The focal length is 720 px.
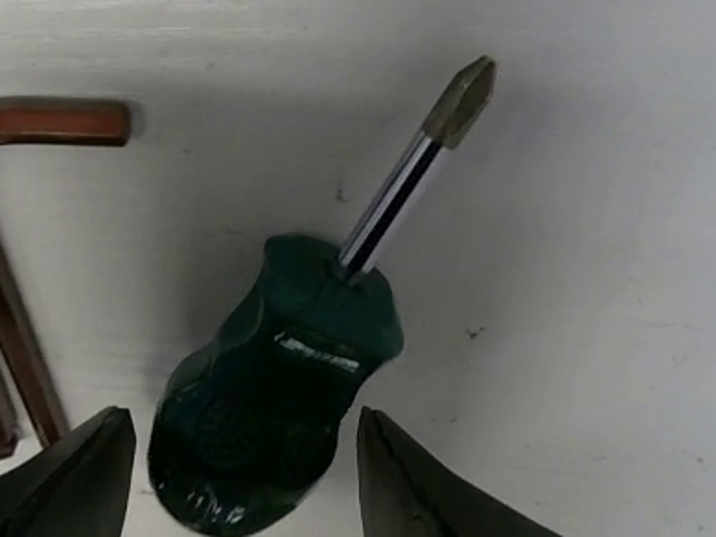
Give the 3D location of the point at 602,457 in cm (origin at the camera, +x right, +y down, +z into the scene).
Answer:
(5.6, 4.3, 16.8)

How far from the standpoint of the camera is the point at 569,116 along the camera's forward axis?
11.2 cm

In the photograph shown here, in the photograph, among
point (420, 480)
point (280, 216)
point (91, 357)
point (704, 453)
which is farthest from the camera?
point (704, 453)

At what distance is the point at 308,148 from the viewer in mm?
114

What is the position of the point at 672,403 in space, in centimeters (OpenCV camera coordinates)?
(6.5, 2.8, 15.5)

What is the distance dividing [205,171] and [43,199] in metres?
0.029

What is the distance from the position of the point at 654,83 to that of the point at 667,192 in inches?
0.78

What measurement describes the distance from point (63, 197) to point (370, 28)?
0.058 metres

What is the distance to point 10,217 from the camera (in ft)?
0.398

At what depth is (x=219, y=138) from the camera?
4.43 inches

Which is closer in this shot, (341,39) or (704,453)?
(341,39)

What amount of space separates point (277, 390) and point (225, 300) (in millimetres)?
25

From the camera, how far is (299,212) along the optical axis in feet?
0.400

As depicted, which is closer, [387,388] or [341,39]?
[341,39]

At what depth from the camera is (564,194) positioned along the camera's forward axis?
0.395 ft

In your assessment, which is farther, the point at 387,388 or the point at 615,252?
the point at 387,388

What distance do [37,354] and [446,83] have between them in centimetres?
9.8

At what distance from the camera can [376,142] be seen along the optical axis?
0.114 meters

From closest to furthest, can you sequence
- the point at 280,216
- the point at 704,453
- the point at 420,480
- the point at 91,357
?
the point at 420,480
the point at 280,216
the point at 91,357
the point at 704,453

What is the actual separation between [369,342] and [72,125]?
56 mm

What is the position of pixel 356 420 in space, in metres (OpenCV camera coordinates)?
(-0.001, 0.034, 0.160)

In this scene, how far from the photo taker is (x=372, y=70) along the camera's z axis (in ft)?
0.349

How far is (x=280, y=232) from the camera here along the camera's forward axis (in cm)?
12.4
